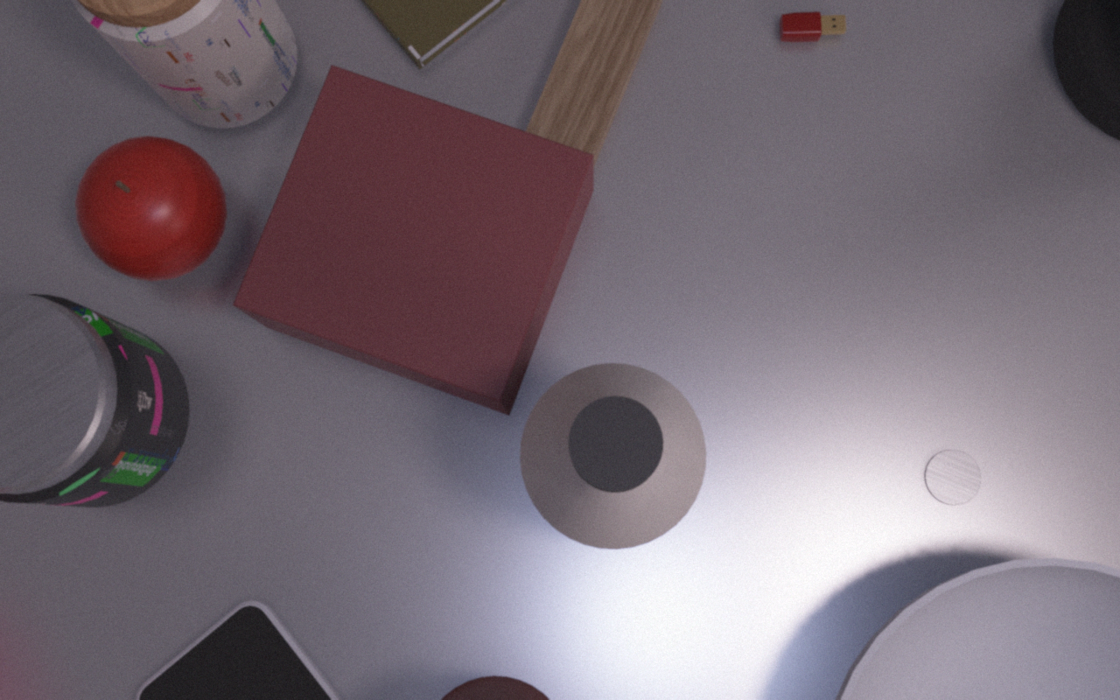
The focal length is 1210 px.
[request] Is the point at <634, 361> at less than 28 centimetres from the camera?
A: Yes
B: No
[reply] B
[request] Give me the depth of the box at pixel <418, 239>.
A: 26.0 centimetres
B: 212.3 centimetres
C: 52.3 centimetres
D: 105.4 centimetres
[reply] C
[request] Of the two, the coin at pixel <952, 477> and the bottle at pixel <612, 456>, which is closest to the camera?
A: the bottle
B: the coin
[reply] A
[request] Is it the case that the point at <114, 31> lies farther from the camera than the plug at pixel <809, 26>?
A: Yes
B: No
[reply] B
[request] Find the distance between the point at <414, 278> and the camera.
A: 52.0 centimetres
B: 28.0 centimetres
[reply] A
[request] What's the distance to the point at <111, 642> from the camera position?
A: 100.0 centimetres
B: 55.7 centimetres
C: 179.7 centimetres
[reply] B
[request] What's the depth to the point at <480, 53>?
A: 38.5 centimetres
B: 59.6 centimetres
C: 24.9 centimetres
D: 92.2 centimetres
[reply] B
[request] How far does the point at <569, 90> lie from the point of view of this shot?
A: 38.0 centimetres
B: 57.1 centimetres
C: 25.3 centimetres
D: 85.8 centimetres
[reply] B
